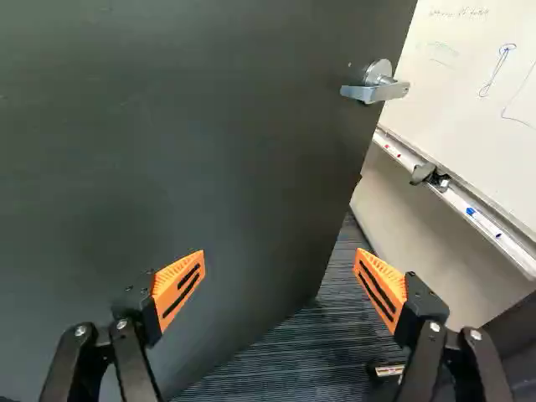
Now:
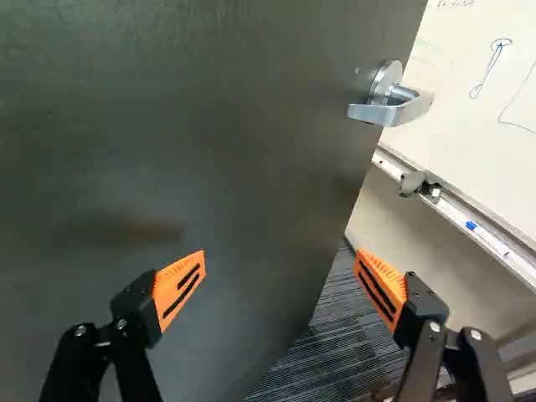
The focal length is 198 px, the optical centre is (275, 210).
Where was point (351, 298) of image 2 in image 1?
[356, 284]
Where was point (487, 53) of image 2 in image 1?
[495, 56]
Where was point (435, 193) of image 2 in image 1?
[443, 184]
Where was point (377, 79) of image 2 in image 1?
[367, 72]
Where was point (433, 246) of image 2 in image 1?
[442, 239]
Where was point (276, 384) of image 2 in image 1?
[277, 340]
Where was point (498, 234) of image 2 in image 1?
[496, 221]
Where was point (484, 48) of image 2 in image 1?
[493, 52]
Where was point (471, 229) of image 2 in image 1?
[471, 214]
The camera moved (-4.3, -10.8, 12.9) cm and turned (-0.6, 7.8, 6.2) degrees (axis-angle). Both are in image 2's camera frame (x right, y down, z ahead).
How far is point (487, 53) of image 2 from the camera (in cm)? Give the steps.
In image 1: (495, 56)
Lens distortion: too large to triangulate
Estimated depth ≈ 49.6 cm
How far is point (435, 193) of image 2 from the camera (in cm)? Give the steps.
In image 1: (443, 184)
Lens distortion: small
Corrected for the turn = (443, 184) rotated by (0.6, -7.8, -6.2) degrees = (398, 170)
Disparity in x = 398 - 435 = -37 px
Pixels from centre = 398 - 275 = 123 px
Depth = (focal length · move right - pixels from centre · move ahead) / disparity = (198 · (-4.3) - 123 · 12.9) / (-37) = (-851.4 - 1586.7) / (-37) = -2438.1 / (-37) = 65.9 cm
